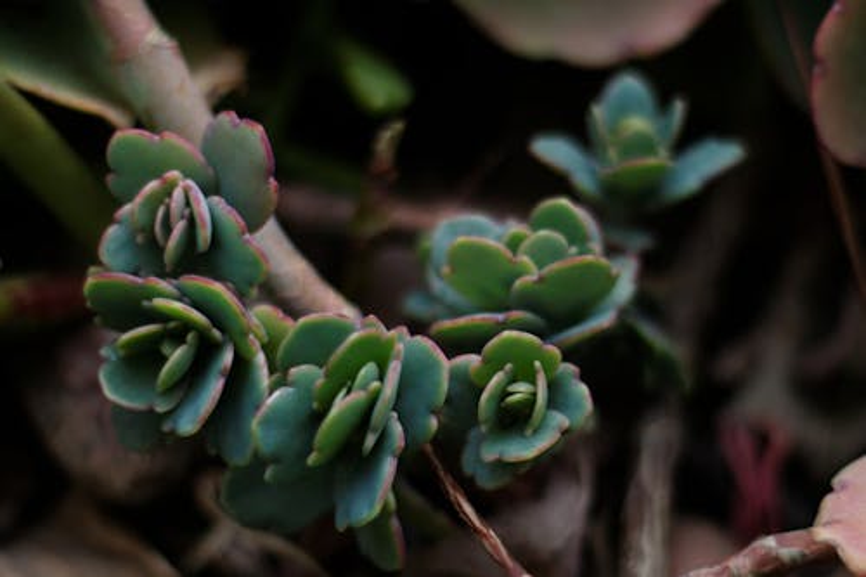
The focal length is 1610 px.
How long is the green leaf with pink tip at (241, 167)? Use millimetres. Just the number.
Answer:
29
Could you tell me how far apart the twig at (473, 518) and the plant stem at (771, 557) really are? Use millimetres. Just the number.
Answer:
74
Camera distance of the green leaf with pink tip at (241, 167)? Use millimetres. Just the number.
Answer:
399
